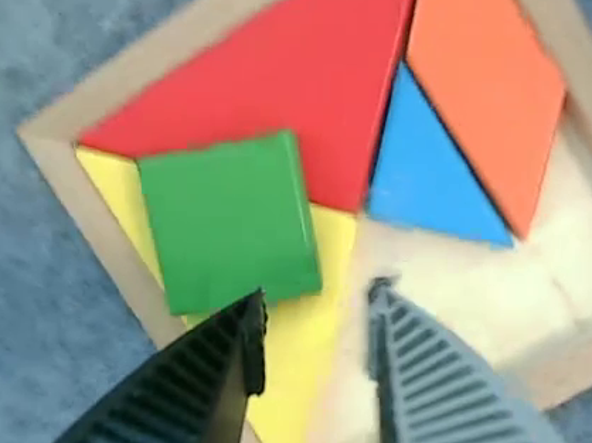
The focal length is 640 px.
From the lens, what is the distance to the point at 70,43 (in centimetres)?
15.1

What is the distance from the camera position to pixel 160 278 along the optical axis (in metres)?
0.15

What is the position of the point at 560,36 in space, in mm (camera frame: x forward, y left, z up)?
(133, -55, 39)

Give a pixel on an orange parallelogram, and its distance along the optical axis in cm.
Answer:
[483,88], 13.5 cm

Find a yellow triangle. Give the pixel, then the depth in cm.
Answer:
[309,374], 14.9 cm

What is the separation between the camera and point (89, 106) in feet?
0.48

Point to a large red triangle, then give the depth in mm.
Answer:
(272, 77), 139 mm

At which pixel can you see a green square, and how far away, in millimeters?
[231, 221], 137 millimeters

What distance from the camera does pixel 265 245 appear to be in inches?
5.41

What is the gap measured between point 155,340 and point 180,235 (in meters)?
0.03

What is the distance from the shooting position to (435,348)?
10.5 centimetres

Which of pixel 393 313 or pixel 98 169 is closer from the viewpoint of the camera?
pixel 393 313

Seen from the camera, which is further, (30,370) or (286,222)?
(30,370)

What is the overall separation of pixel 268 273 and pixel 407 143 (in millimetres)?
41

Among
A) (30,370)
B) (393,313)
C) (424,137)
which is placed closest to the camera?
(393,313)

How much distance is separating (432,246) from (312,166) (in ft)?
0.11

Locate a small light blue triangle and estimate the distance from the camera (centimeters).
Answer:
(429,181), 13.9 centimeters

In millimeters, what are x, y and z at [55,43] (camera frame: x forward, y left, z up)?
(152, 57, 42)

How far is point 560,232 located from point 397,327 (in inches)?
2.25

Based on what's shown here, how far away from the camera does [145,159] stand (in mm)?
138

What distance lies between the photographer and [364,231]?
150 mm

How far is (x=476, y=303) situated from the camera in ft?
0.49
